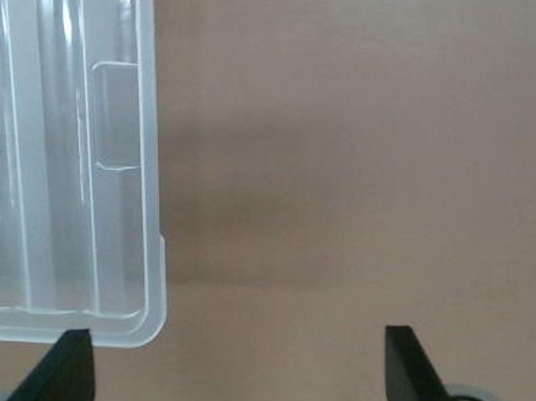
Distance from the claw tips to the lid at (30, 152) is estimated at 0.398 m.
